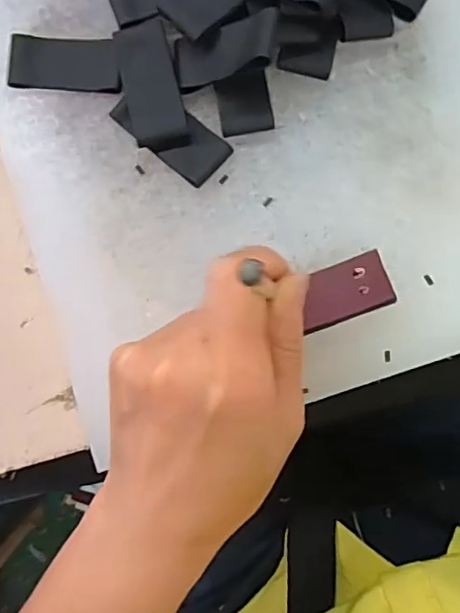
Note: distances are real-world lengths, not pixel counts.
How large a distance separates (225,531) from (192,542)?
0.54 inches

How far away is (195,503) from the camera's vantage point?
210 millimetres

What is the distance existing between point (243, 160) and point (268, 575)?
0.279 meters

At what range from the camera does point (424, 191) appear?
28.0 centimetres

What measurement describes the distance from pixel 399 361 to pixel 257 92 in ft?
0.496

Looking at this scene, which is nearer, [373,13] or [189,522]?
[189,522]

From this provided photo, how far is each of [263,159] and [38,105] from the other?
122mm

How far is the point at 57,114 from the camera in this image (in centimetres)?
29.1

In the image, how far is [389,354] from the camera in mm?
271

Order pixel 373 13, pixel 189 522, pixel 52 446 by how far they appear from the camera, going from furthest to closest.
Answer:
pixel 52 446
pixel 373 13
pixel 189 522

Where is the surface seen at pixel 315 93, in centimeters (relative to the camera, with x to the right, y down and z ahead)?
(4.3, -10.8, 28.3)

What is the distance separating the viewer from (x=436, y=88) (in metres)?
0.280

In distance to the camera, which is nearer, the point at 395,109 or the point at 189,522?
the point at 189,522

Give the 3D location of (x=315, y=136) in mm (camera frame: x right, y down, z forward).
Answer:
(43, -86, 282)

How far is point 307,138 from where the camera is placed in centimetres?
28.1

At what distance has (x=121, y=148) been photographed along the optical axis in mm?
287

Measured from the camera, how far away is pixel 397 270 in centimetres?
27.5

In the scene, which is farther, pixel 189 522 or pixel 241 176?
pixel 241 176

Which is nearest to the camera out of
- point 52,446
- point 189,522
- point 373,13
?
point 189,522

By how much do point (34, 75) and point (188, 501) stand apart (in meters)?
0.227

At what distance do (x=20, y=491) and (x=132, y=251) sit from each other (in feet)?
0.589

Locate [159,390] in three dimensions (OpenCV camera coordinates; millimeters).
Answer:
(-24, 28, 189)

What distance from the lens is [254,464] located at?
0.674 feet
